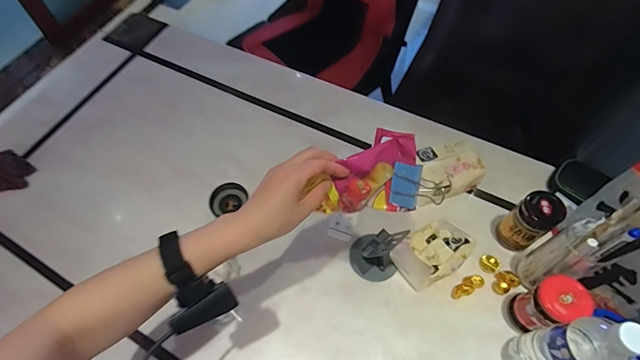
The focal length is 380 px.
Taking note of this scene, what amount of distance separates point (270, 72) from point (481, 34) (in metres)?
0.543

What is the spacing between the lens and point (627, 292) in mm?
586

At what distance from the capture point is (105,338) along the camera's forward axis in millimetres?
355

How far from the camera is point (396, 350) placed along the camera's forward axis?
2.081 ft

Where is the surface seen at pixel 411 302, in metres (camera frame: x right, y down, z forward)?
(0.159, 0.216, 0.673)

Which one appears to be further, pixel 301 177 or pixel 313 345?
pixel 313 345

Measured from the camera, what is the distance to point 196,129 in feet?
2.920

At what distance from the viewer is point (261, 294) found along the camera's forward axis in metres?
0.667

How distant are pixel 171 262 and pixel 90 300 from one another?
0.267 ft

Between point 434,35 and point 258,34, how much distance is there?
31.09 inches

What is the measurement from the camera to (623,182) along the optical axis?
59.2 centimetres

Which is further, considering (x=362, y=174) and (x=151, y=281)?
(x=362, y=174)

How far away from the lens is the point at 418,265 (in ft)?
2.156

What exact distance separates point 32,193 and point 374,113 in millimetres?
792

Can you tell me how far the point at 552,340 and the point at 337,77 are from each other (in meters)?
1.088

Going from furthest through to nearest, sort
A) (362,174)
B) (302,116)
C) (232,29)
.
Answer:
(232,29), (302,116), (362,174)

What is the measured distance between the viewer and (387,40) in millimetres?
1388

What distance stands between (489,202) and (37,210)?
938 mm

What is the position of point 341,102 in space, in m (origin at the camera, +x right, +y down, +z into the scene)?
(0.049, -0.188, 0.928)

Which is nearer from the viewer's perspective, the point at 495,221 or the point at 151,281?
the point at 151,281

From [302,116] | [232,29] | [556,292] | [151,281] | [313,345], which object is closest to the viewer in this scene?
[151,281]

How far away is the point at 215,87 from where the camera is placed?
0.937m

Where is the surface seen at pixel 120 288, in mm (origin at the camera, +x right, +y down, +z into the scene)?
(-198, 107, 352)
